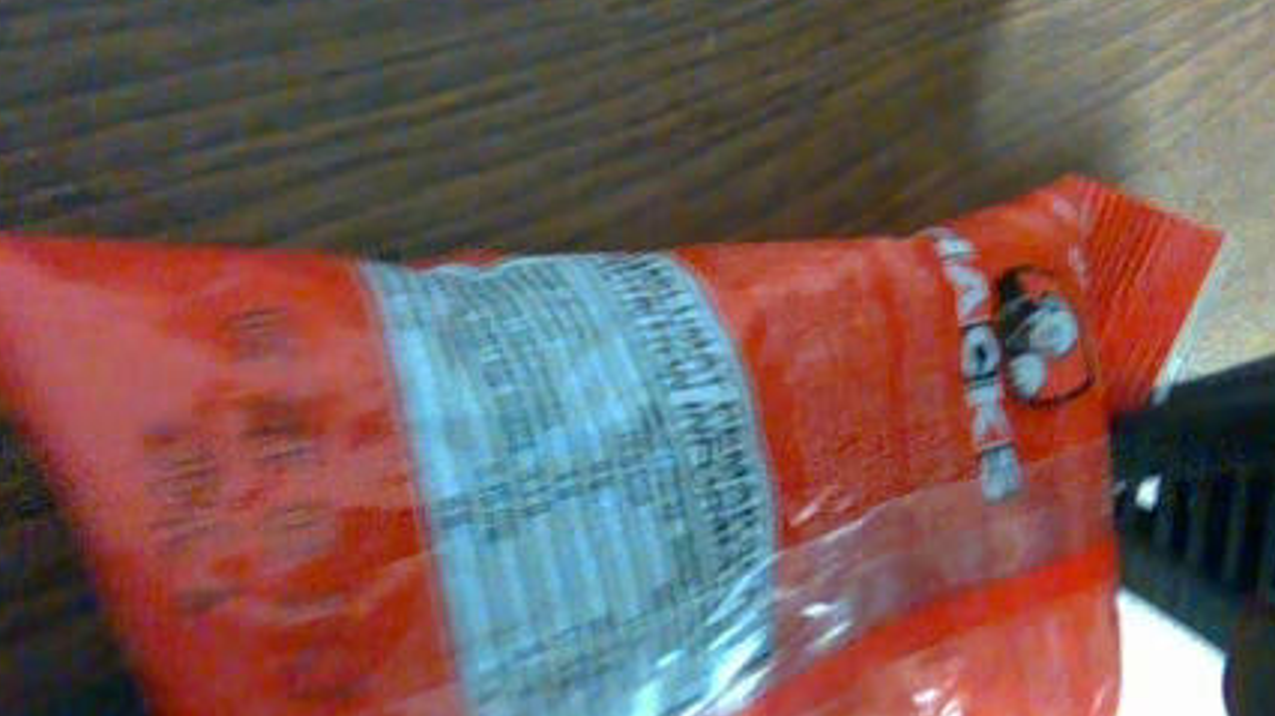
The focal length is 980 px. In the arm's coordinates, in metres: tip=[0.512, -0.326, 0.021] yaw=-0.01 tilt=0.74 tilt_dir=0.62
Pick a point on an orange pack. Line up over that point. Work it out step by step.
Orange pack: pixel (597, 543)
Where the gripper would land: (760, 648)
Offset right in the picture ≈ -0.019 m
Offset up in the picture ≈ 0.014 m
Picture right, in the arm's axes = (cos(yaw), sin(yaw)) = (cos(-0.01), sin(-0.01)) = (1.000, -0.010)
Picture up, in the arm's axes = (-sin(yaw), cos(yaw)) = (0.010, 1.000)
Move = offset right × picture right + offset up × picture up = -0.019 × (1.000, -0.010) + 0.014 × (0.010, 1.000) = (-0.019, 0.014) m
New position = tip + move = (0.512, -0.326) + (-0.019, 0.014) = (0.493, -0.312) m
Length of the move = √((-0.019)² + 0.014²) = 0.024 m
Lined up before the move (within 0.02 m)? 0.024 ≥ 0.02, so no
